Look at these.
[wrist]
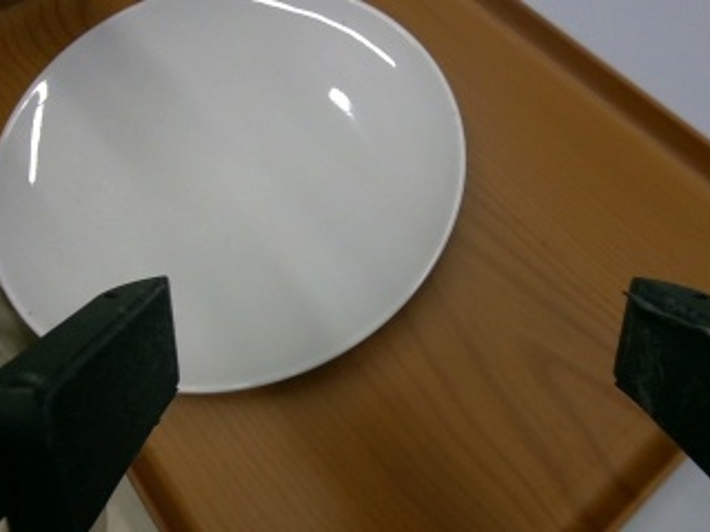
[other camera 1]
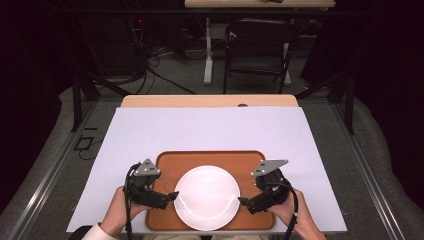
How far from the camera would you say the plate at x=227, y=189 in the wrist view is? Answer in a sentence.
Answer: The estimated depth of the plate at x=227, y=189 in the wrist view from the camera is 0.219 meters.
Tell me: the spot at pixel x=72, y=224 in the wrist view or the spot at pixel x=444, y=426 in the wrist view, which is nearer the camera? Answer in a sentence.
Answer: Comparing the spot at pixel x=72, y=224 in the wrist view and the spot at pixel x=444, y=426 in the wrist view, the smaller distance from the camera belongs to the spot at pixel x=444, y=426 in the wrist view.
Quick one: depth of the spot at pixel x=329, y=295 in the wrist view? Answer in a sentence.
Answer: The spot at pixel x=329, y=295 in the wrist view lies at roughly 0.196 meters from the camera.
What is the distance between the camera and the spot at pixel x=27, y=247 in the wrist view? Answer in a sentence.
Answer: Looking through the camera, the spot at pixel x=27, y=247 in the wrist view is about 0.201 meters away.
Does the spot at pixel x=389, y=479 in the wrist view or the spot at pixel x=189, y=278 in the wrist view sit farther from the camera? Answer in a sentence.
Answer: Of the spot at pixel x=389, y=479 in the wrist view and the spot at pixel x=189, y=278 in the wrist view, the more distant from the viewpoint is the spot at pixel x=189, y=278 in the wrist view.
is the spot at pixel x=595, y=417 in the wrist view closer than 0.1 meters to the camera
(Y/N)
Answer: N
